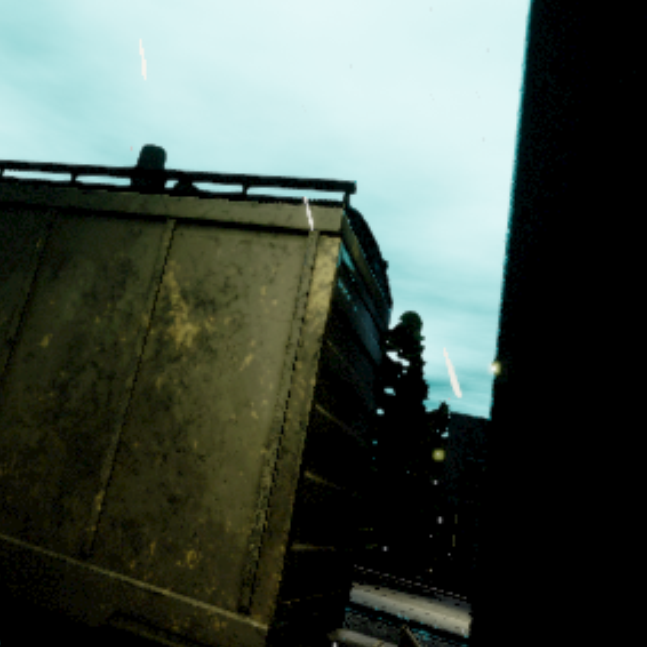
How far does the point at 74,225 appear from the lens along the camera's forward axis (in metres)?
6.75

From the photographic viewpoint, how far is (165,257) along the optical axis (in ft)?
21.0

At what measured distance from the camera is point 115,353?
631 cm

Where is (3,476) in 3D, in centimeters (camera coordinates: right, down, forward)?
(-279, 134, 621)

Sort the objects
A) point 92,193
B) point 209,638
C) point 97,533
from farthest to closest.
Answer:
point 92,193
point 97,533
point 209,638

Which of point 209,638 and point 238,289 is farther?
point 238,289

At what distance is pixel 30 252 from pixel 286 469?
3239 millimetres

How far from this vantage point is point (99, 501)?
5.94 m

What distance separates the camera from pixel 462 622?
29.6 m

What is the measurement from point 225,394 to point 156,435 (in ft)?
2.18

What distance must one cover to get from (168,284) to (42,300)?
4.24ft

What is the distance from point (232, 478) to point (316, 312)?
4.75 feet

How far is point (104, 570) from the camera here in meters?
5.83

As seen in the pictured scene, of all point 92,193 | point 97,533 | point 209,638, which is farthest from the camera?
point 92,193

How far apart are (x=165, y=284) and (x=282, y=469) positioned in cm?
186

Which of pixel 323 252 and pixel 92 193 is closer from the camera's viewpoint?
pixel 323 252

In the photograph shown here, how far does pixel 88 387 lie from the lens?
20.6ft

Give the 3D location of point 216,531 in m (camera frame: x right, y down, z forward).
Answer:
(-0.86, 1.54, 5.76)

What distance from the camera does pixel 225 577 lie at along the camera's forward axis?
5.67 m

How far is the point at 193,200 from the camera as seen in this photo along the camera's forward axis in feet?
21.3

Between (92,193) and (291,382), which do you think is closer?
(291,382)

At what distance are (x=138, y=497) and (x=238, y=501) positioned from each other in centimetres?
84

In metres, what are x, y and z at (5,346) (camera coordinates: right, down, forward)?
(-2.96, 0.24, 6.49)
